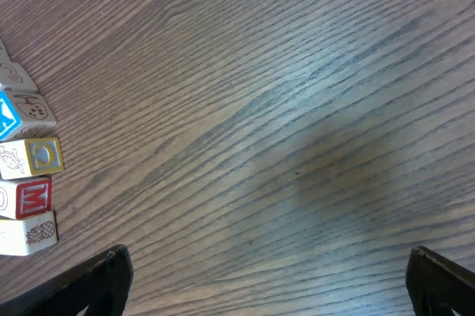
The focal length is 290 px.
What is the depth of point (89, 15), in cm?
23.0
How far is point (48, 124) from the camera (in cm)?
23.9
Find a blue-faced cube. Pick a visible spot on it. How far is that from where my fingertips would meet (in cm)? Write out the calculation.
Where the fingertips would meet: at (266, 261), depth ≈ 9.5 cm
Blue-faced cube: at (22, 118), depth ≈ 21.9 cm
Forward = object depth − fingertip depth = 21.9 − 9.5 = 12.4 cm
Right of the fingertips ≈ -19.0 cm
Down from the fingertips ≈ -6.4 cm
Straight-line distance = √(forward² + right² + down²) = √(12.4² + (-19.0)² + (-6.4)²) = 23.6 cm
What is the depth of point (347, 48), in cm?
19.0
